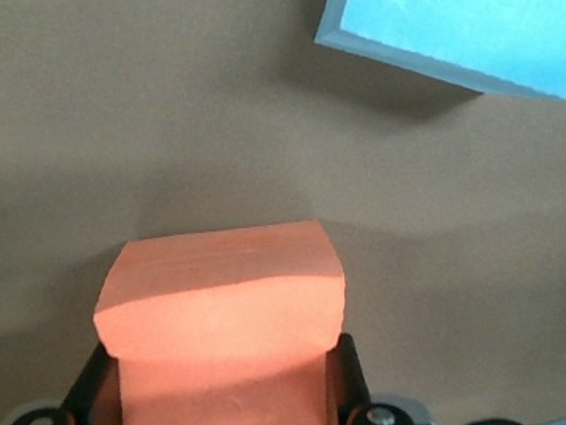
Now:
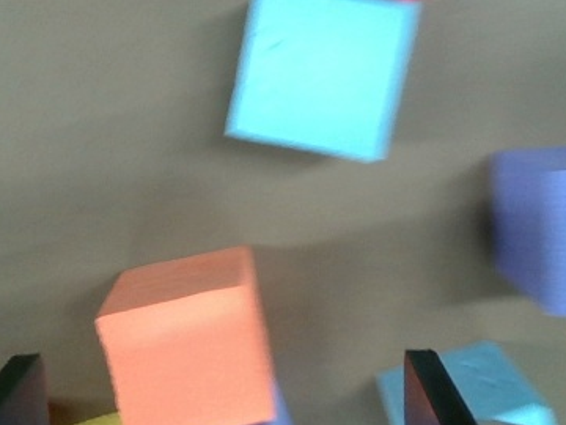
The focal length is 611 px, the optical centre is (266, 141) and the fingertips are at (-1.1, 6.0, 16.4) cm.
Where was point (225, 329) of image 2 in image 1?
[302, 337]
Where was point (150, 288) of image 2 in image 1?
[178, 268]
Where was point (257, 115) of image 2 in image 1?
[383, 5]
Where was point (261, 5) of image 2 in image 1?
out of view
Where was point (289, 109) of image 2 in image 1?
[439, 1]
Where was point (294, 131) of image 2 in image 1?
[443, 38]
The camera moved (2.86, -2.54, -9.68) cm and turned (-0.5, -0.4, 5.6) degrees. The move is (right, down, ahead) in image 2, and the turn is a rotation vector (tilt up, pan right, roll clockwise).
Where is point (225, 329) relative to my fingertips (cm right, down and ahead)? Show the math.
Match in image 1: (302, 337)
Lens distortion: small
Corrected for the turn = (302, 337) rotated by (0.5, 0.4, -5.6) degrees = (325, 327)
Parallax in x = 325 - 225 = 100 px
Pixels from centre = 325 - 266 = 59 px
Depth = (focal length × move right - pixels from centre × move ahead) / parallax = (611 × 2.86 - 59 × (-9.68)) / 100 = (1747.46 - (-571.12)) / 100 = 2318.58 / 100 = 23.2 cm
Right of the camera = (x - centre x) × depth / focal length = (225 - 266) × 23.2 / 611 = -1.6 cm
Down from the camera = (y - centre y) × depth / focal length = (329 - 141) × 23.2 / 611 = 7.1 cm
Offset = (right, down, depth) - fingertips = (-1.6, 7.1, 23.2) - (-1.1, 6.0, 16.4) = (-0.5, 1.1, 6.8) cm
Between the fingers? no
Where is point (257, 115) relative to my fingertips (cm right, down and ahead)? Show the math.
Match in image 1: (383, 5)
Lens distortion: small
Corrected for the turn = (383, 5) rotated by (0.5, 0.4, -5.6) degrees = (374, -12)
Parallax in y = -12 - 115 = -127 px
Pixels from centre = -12 - 141 = -153 px
Depth = (focal length × move down - pixels from centre × move ahead) / parallax = (611 × (-2.54) - (-153) × (-9.68)) / (-127) = (-1551.94 - 1481.04) / (-127) = -3032.98 / (-127) = 23.9 cm
Right of the camera = (x - centre x) × depth / focal length = (257 - 266) × 23.9 / 611 = -0.4 cm
Down from the camera = (y - centre y) × depth / focal length = (115 - 141) × 23.9 / 611 = -1.0 cm
Offset = (right, down, depth) - fingertips = (-0.4, -1.0, 23.9) - (-1.1, 6.0, 16.4) = (0.7, -7.0, 7.5) cm
Between the fingers? no
